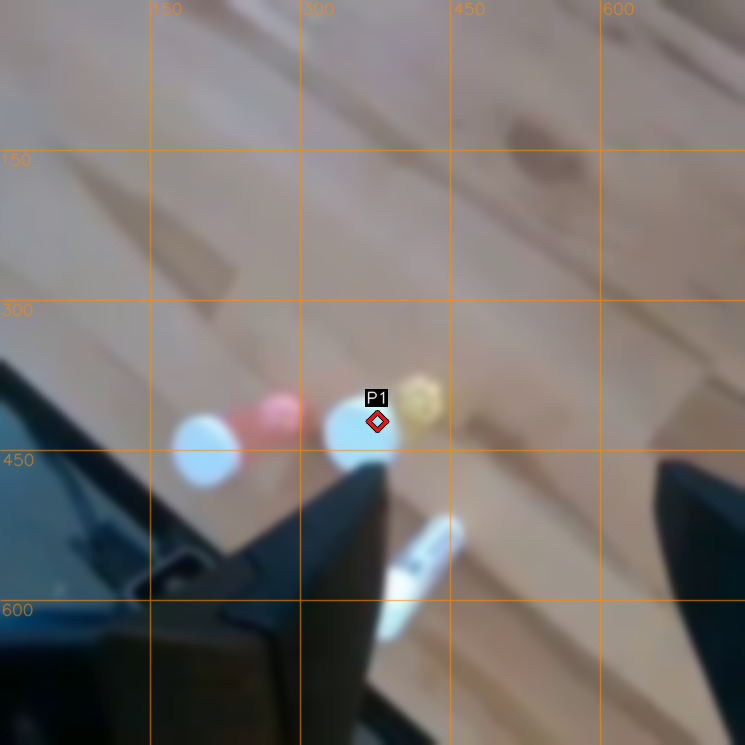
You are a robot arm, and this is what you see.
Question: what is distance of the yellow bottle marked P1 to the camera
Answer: Somewhere near 23.1 cm.

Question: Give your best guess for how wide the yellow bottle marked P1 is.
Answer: Something like 2.2 cm.

